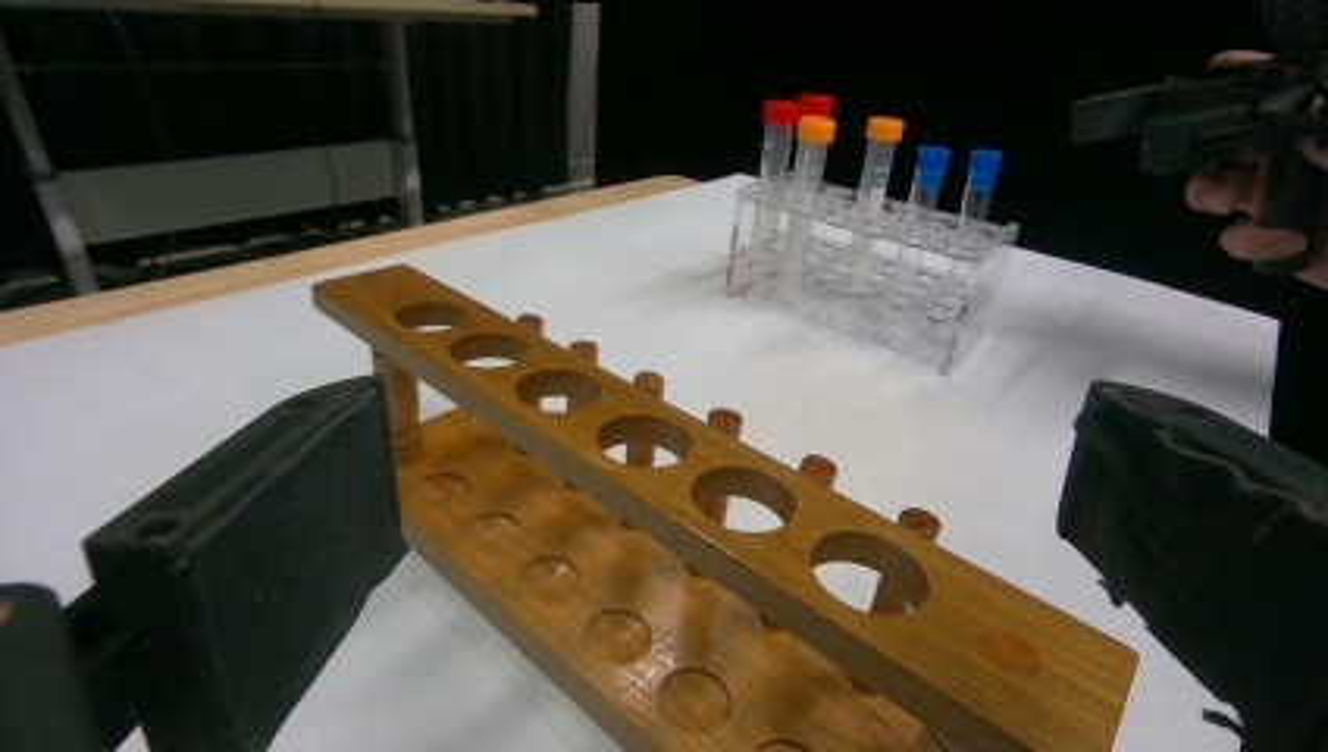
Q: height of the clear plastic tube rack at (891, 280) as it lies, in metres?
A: 0.068 m
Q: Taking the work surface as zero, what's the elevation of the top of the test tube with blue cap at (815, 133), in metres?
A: 0.119 m
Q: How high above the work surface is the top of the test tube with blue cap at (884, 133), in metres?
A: 0.119 m
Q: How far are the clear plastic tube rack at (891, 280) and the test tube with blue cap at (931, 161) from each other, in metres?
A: 0.070 m
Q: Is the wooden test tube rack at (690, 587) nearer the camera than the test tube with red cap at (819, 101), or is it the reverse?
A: the wooden test tube rack
